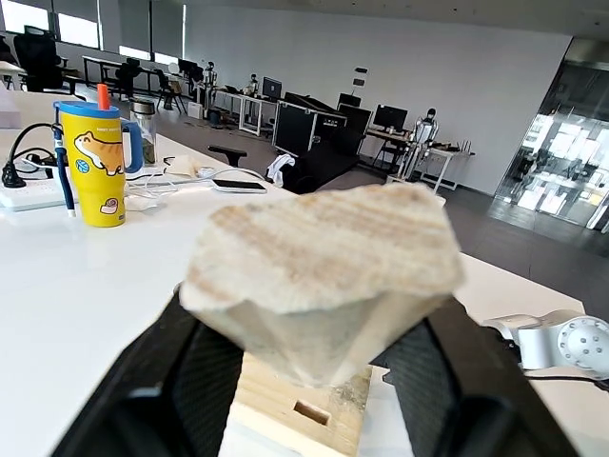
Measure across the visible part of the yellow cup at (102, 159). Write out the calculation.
Real size ~ 13.5 cm
Opposite edges: (70, 167), (142, 150)
Apparent size = sqrt((142 - 70)**2 + (167 - 150)**2) = 74 px
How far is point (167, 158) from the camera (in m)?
0.998
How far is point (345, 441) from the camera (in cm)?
26.8
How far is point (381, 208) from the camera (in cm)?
6.0
